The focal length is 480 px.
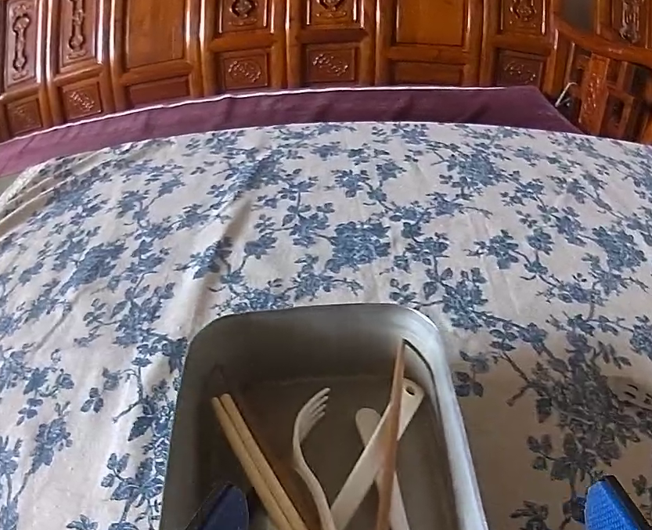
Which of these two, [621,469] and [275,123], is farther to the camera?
[275,123]

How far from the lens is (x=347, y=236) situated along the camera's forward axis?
0.390 m

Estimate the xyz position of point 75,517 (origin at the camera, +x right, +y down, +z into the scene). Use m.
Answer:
(-0.141, 0.122, 0.206)

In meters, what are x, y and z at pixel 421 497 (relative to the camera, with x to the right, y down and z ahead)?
(0.043, 0.109, 0.205)

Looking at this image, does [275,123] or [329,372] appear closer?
[329,372]

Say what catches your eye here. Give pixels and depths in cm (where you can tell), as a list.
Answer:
- grey metal tray (459, 452): 17.8 cm
- blue flowered cloth (340, 230): 39.7 cm
- white plastic fork (303, 441)

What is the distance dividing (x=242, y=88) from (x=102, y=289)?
0.962m

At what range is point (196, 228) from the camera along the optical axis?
1.366ft

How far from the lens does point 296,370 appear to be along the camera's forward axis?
0.855 ft

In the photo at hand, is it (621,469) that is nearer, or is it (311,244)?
(621,469)

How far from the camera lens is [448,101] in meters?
1.017

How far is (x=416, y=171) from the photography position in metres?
0.482

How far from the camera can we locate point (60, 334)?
32.2cm

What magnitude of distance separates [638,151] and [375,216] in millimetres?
436

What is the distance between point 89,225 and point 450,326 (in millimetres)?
362

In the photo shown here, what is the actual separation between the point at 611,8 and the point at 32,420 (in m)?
1.460

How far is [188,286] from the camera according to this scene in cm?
34.8

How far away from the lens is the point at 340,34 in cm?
112.1
